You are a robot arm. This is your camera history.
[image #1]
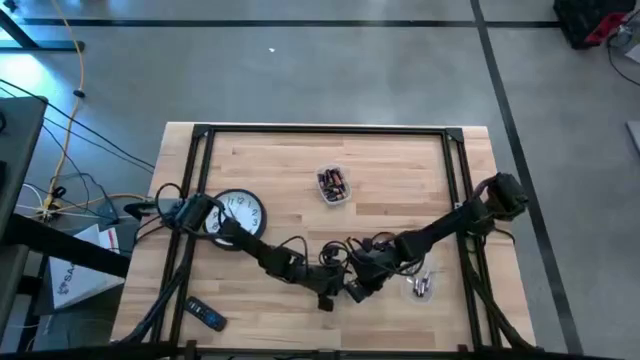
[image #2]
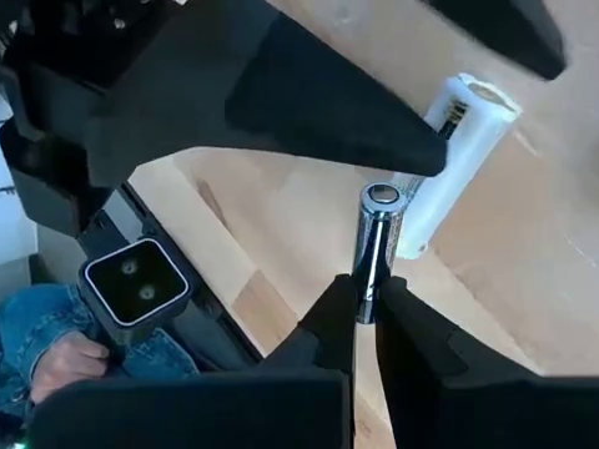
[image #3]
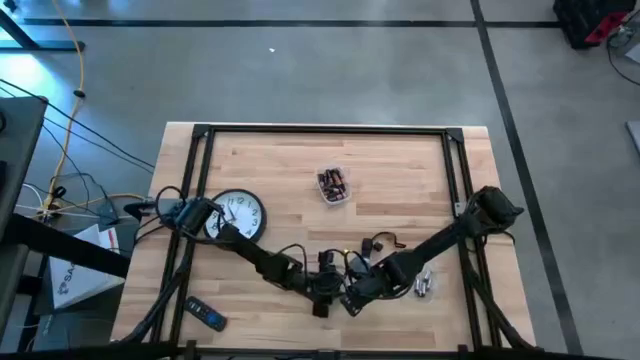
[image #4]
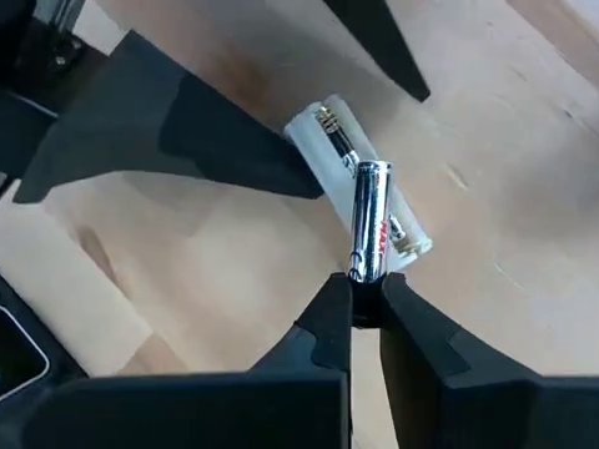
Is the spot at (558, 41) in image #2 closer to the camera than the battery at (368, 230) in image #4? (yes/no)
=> Yes.
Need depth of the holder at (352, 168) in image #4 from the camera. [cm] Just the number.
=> 11.6
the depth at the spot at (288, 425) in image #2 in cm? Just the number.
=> 3.7
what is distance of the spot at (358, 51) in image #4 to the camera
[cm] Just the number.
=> 12.5
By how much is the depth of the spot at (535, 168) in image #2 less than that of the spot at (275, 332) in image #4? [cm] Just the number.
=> 5.1
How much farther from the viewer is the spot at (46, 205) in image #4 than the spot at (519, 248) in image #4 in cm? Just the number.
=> 7.3
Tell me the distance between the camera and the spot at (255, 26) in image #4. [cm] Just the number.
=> 13.7
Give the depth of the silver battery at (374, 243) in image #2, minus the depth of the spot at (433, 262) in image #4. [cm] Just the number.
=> -3.5
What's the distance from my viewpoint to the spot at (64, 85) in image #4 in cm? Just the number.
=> 10.1
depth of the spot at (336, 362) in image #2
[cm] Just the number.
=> 6.3
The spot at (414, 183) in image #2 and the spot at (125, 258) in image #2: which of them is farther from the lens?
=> spot at (125, 258) in image #2
